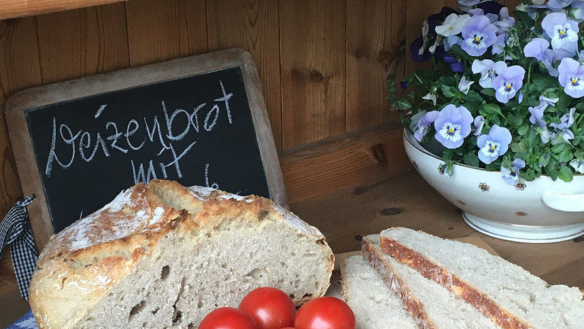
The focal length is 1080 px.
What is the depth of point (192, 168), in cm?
93.1
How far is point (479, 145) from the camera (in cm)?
89.1
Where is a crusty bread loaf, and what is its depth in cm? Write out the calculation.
Position in the image: (166, 268)
Edge pixels: (31, 304), (315, 229)
Apparent span = sqrt((315 - 31)**2 + (304 - 229)**2) = 294 px
Real span ~ 21.1 cm
Depth = focal length * real span / apparent span = 1080 * 21.1 / 294 = 77.5 cm
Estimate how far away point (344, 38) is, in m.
1.006
